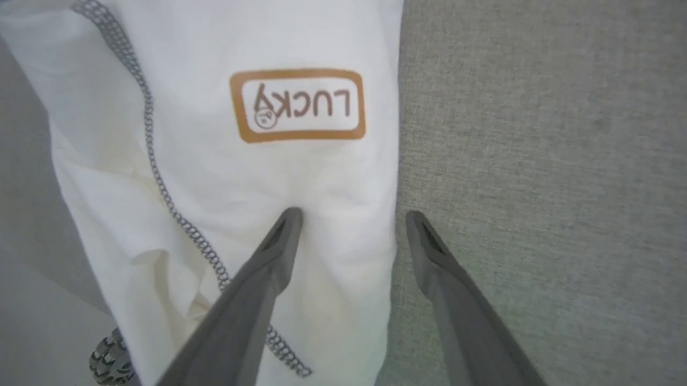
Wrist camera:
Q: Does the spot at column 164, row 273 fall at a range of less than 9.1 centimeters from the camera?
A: No.
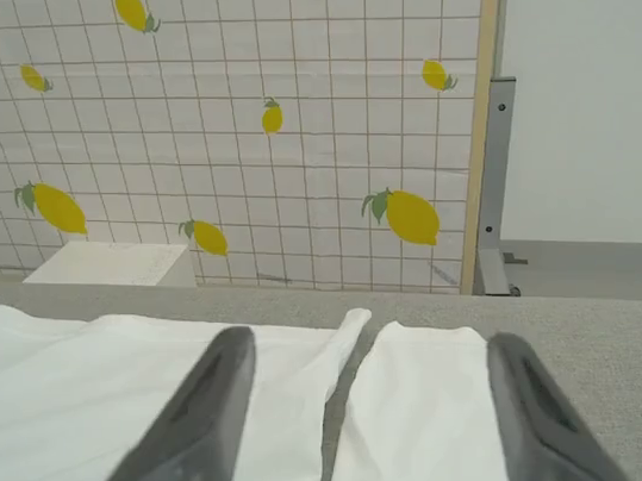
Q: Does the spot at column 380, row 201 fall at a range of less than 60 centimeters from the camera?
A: No.
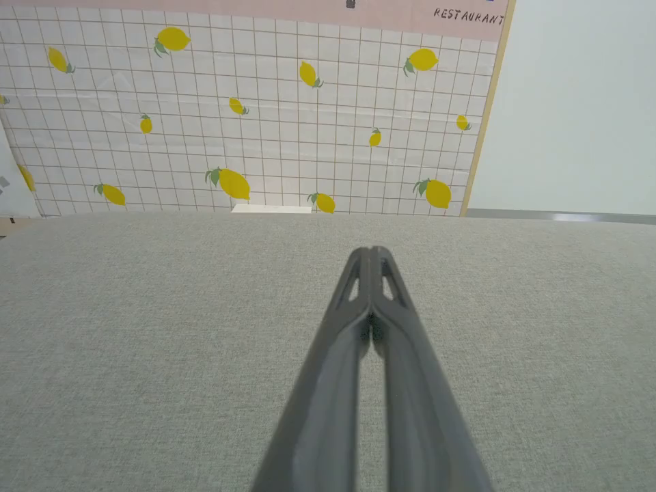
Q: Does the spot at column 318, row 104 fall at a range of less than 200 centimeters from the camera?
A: Yes.
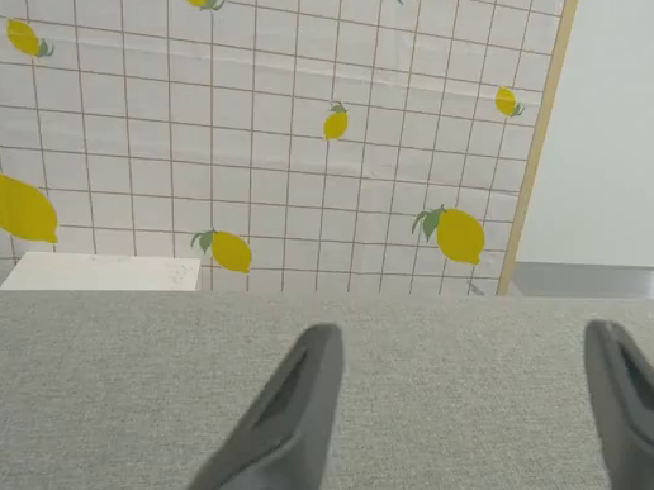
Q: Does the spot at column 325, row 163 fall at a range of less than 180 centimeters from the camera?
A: Yes.
